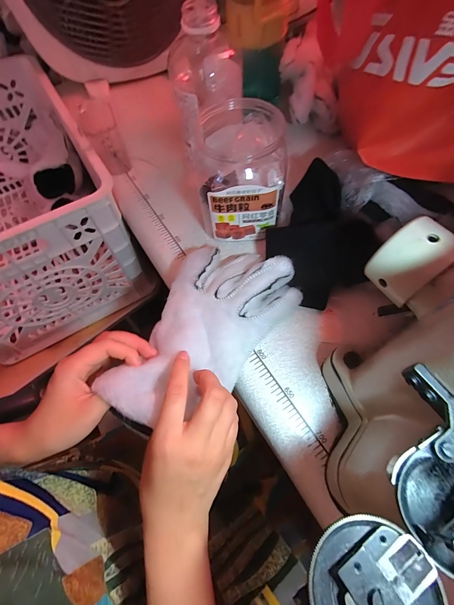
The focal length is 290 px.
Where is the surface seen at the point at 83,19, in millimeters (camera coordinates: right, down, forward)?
(-241, -476, 483)

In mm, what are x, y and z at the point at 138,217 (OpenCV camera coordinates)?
(-134, -128, 436)

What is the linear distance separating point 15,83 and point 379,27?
682 mm

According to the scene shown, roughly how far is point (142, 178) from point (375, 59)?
34.1 centimetres

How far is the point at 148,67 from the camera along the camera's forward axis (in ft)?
1.875

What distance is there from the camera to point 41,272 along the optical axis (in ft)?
1.438

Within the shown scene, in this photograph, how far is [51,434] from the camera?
24.1 centimetres

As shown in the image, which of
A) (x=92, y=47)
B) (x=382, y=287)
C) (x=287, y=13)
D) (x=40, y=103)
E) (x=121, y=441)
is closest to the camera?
(x=382, y=287)

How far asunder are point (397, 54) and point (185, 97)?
0.213 m

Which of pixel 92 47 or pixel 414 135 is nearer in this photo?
pixel 414 135

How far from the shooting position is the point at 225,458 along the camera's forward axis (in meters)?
0.248

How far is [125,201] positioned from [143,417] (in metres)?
0.346

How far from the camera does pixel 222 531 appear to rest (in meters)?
0.413

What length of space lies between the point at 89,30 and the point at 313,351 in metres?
0.652

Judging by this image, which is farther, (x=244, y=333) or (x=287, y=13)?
(x=287, y=13)

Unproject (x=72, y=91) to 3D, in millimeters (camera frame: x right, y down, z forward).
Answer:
(-314, -430, 587)

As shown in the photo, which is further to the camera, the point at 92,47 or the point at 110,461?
the point at 92,47

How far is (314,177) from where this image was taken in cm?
37.4

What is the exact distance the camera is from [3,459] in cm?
25.2

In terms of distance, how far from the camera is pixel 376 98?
0.883 feet

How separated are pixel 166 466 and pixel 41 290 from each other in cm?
38.4

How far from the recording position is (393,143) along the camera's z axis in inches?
11.45

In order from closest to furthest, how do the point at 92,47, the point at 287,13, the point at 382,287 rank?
the point at 382,287
the point at 287,13
the point at 92,47
